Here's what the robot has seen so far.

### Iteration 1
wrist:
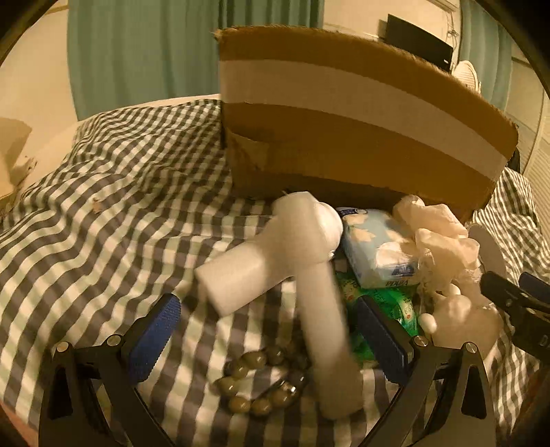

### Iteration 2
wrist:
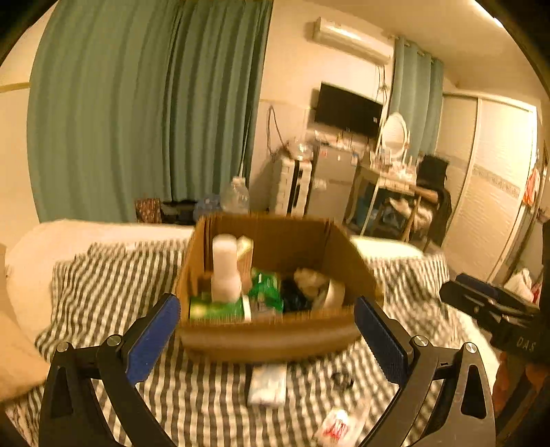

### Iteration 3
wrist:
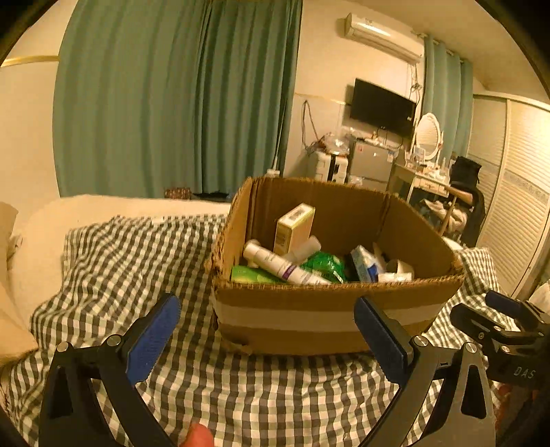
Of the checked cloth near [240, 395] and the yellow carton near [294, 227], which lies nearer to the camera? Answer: the checked cloth
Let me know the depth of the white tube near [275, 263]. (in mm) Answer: 234 mm
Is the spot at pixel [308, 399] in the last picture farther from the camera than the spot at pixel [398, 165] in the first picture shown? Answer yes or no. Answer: yes
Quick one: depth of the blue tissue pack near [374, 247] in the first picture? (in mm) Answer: 120 mm
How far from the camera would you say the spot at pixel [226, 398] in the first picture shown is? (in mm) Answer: 90 mm
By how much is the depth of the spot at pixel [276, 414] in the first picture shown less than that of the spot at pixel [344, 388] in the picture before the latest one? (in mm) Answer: 178 mm
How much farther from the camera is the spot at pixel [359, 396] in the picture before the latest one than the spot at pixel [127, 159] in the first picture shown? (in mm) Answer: 34 mm
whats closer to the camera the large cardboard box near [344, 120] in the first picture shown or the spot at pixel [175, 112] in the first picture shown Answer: the large cardboard box near [344, 120] in the first picture shown
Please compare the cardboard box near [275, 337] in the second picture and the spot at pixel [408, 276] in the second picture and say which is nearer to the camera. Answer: the cardboard box near [275, 337] in the second picture
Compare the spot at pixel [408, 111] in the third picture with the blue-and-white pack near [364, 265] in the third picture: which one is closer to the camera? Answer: the blue-and-white pack near [364, 265] in the third picture
